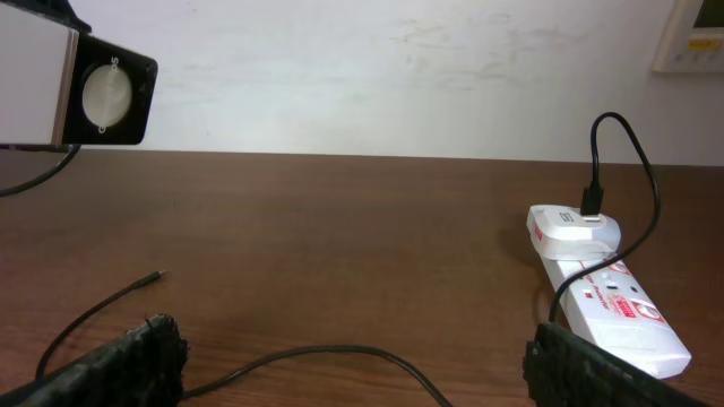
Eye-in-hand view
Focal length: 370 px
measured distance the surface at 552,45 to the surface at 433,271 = 38.0 centimetres
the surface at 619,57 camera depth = 50.9 centimetres
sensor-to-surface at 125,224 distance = 46.3 centimetres
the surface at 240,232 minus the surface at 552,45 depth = -7.0 centimetres
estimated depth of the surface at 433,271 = 37.0 centimetres
